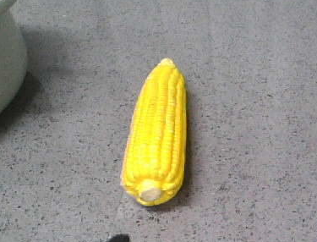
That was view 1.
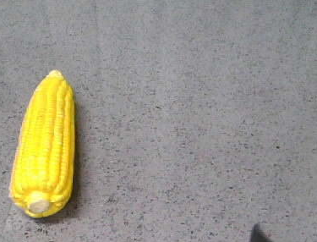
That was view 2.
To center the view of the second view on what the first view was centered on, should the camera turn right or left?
left

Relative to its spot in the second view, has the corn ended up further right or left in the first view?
right

